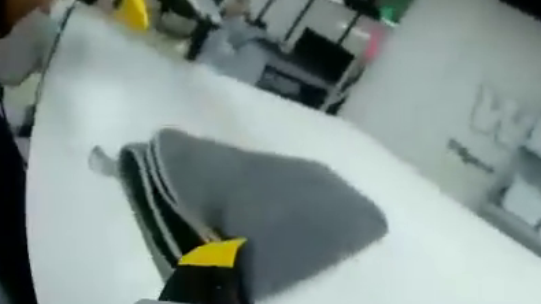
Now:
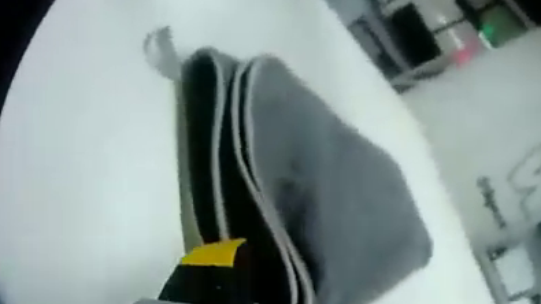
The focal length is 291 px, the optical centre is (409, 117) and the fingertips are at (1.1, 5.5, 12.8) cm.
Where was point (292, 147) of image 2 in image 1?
[207, 181]
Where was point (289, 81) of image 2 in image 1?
[185, 138]
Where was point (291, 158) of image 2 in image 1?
[203, 188]
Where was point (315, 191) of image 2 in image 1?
[230, 202]
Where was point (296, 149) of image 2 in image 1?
[206, 182]
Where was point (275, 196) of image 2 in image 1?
[204, 218]
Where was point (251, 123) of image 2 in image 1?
[165, 176]
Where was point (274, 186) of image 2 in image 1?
[201, 212]
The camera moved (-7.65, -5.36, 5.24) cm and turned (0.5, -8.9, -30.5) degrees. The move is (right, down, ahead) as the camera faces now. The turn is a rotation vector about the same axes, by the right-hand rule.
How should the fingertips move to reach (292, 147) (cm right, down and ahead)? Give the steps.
In image 1: (207, 181)
Lens distortion: too large to triangulate
Depth by eye ≈ 18.2 cm
Right of the camera ≈ -7.8 cm
Down from the camera ≈ 2.0 cm
From the fingertips = (right, down, depth) - fingertips = (-7.8, 2.0, 18.2) - (1.1, 5.5, 12.8) = (-8.9, -3.5, 5.4) cm
Between the fingers? no
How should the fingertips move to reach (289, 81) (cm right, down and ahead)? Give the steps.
In image 1: (185, 138)
Lens distortion: too large to triangulate
Depth by eye ≈ 20.9 cm
Right of the camera ≈ -9.2 cm
Down from the camera ≈ -2.8 cm
From the fingertips = (right, down, depth) - fingertips = (-9.2, -2.8, 20.9) - (1.1, 5.5, 12.8) = (-10.3, -8.3, 8.1) cm
Between the fingers? no
